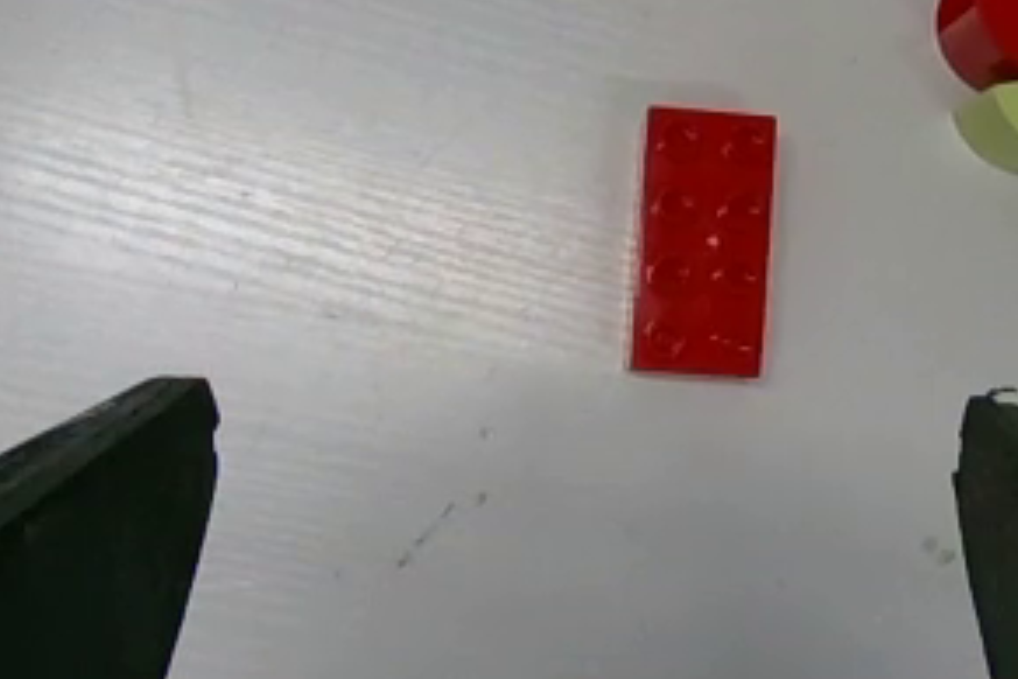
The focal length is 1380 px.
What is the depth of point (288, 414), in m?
0.335
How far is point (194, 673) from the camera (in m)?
0.329
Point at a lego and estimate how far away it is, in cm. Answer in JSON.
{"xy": [708, 159], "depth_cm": 32.9}
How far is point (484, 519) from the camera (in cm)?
33.7
